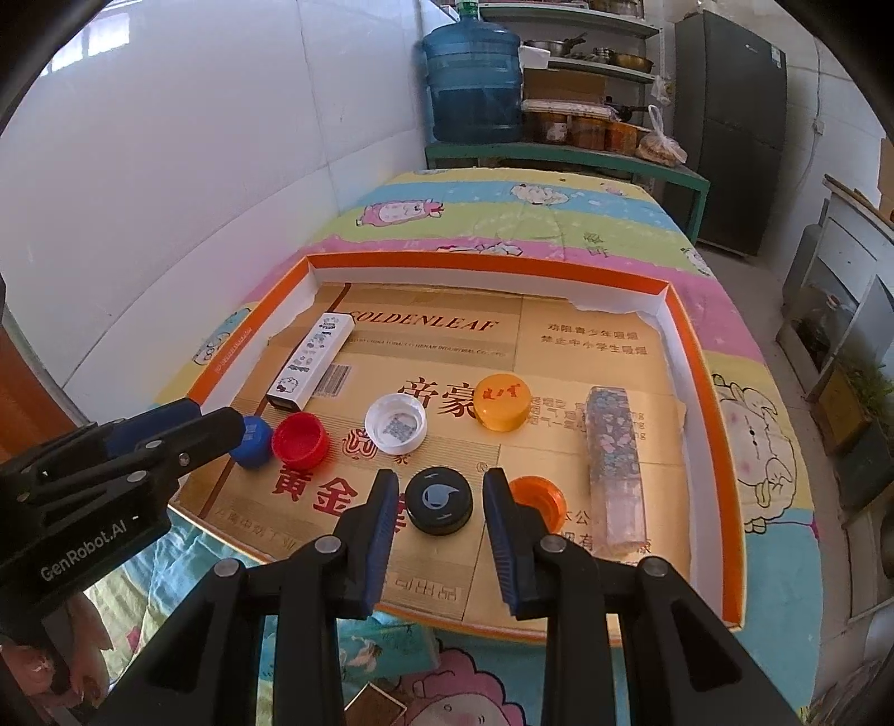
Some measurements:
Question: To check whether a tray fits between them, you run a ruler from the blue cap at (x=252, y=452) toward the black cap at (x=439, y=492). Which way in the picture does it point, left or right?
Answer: right

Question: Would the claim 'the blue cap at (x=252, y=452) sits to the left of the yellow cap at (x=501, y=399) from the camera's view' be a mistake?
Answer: no

